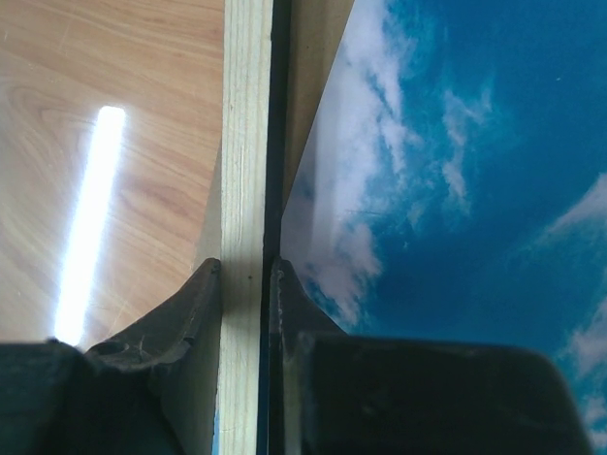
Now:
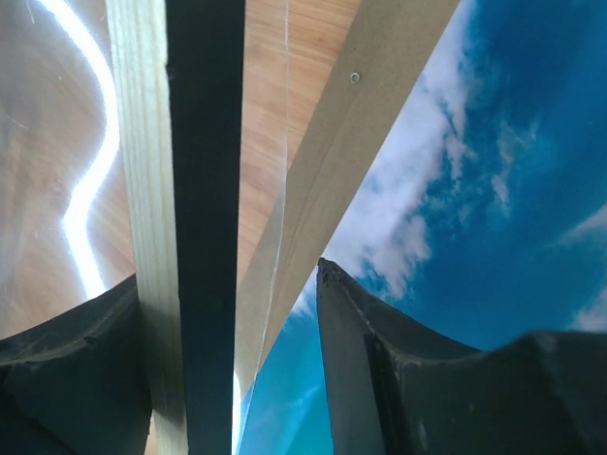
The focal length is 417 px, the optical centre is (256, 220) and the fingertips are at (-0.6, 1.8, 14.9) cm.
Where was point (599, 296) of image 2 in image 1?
[598, 310]
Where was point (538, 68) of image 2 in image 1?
[483, 13]
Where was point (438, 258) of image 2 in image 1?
[392, 272]
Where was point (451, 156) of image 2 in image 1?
[389, 144]
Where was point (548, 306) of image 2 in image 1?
[533, 326]
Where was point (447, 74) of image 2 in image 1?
[371, 38]
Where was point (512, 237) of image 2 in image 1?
[477, 239]
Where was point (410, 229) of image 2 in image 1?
[354, 239]
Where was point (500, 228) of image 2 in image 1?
[461, 229]
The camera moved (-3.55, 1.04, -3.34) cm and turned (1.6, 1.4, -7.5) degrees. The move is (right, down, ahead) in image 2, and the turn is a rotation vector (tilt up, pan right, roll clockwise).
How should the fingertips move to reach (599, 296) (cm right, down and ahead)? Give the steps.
Same point in image 1: (598, 310)
Lens distortion: small
Without the rotation = (598, 310) rotated by (-1.6, -1.4, 7.5) degrees = (569, 363)
Parallax in y = 363 - 296 = 67 px
Pixels from centre = 363 - 220 = 143 px
Depth = (focal length * move down - pixels from centre * move ahead) / parallax = (417 * 1.04 - 143 * (-3.34)) / 67 = (433.68 - (-477.62)) / 67 = 911.3 / 67 = 13.6 cm
Right of the camera = (x - centre x) * depth / focal length = (599 - 256) * 13.6 / 417 = 11.2 cm
Down from the camera = (y - centre y) * depth / focal length = (296 - 220) * 13.6 / 417 = 2.5 cm
From the fingertips = (right, down, depth) - fingertips = (11.2, 2.5, 13.6) - (-0.6, 1.8, 14.9) = (11.8, 0.7, -1.3) cm
Between the fingers? no
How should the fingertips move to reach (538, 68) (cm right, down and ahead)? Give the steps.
Same point in image 1: (483, 13)
Lens distortion: small
Without the rotation = (483, 13) rotated by (-1.6, -1.4, 7.5) degrees = (491, 60)
Parallax in x = 491 - 538 = -47 px
Pixels from centre = 491 - 256 = 235 px
Depth = (focal length * move right - pixels from centre * move ahead) / parallax = (417 * (-3.55) - 235 * (-3.34)) / (-47) = (-1480.35 - (-784.9)) / (-47) = -695.45 / (-47) = 14.8 cm
Right of the camera = (x - centre x) * depth / focal length = (538 - 256) * 14.8 / 417 = 10.0 cm
Down from the camera = (y - centre y) * depth / focal length = (68 - 220) * 14.8 / 417 = -5.4 cm
From the fingertips = (right, down, depth) - fingertips = (10.0, -5.4, 14.8) - (-0.6, 1.8, 14.9) = (10.6, -7.2, -0.1) cm
Between the fingers? no
